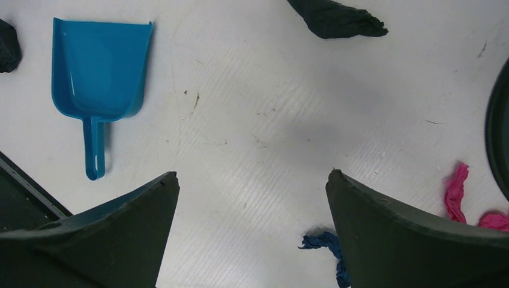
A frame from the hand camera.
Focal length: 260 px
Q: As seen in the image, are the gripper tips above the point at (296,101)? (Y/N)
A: N.
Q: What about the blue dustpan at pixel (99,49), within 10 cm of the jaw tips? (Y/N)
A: N
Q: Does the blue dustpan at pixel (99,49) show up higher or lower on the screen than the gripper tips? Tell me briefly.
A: In the photo, the blue dustpan at pixel (99,49) appears higher than the gripper tips.
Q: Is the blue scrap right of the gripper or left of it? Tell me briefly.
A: From what I can see, right.
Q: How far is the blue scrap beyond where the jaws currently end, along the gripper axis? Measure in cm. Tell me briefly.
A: 0.8 cm along the approach axis.
